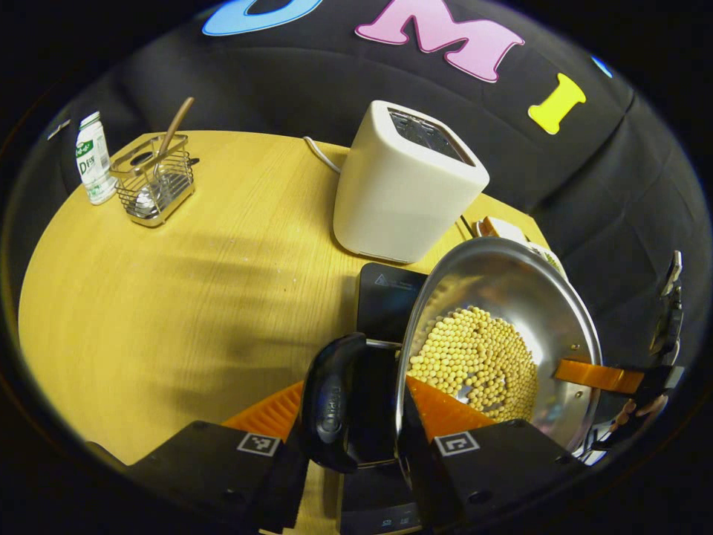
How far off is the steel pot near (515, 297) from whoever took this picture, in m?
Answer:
~0.222 meters
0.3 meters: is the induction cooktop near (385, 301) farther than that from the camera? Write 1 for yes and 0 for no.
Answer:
0
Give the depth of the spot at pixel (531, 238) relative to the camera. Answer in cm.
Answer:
~51.0 centimeters
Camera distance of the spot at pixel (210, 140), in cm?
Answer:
~37.5 centimeters
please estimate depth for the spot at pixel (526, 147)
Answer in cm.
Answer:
~44.1 centimeters
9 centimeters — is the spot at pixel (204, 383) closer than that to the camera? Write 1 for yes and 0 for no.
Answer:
0
